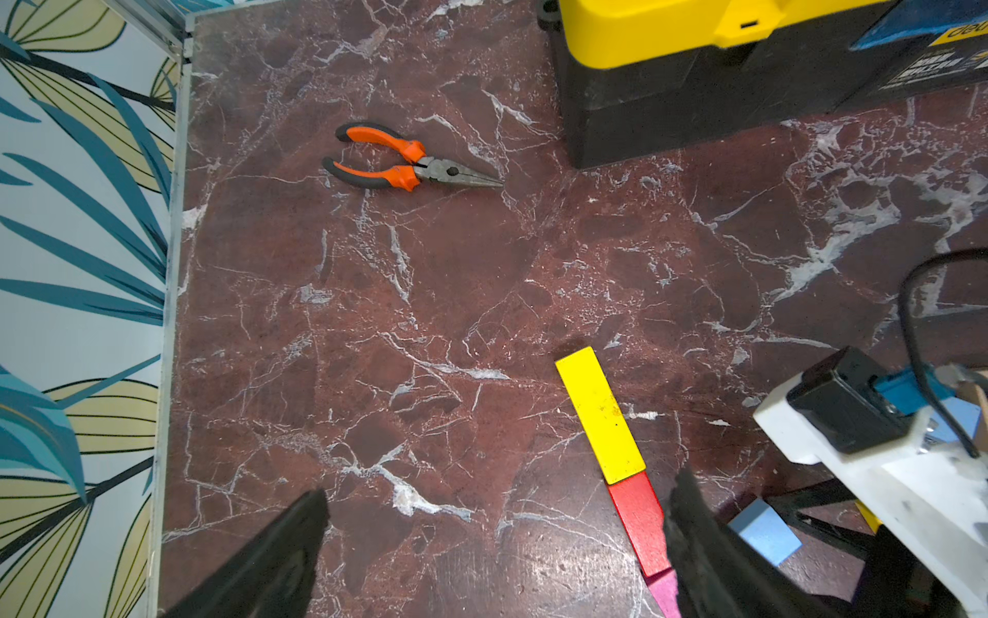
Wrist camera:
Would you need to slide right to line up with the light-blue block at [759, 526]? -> yes
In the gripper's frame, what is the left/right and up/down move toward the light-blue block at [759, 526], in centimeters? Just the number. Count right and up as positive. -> 18.1, -14.2
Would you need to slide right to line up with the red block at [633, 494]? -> yes
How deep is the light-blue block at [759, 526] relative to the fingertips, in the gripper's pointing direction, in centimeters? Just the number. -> 8.4
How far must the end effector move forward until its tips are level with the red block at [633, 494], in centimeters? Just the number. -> 10.1
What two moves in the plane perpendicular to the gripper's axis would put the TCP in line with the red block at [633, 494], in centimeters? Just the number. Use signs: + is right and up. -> 9.9, -13.4
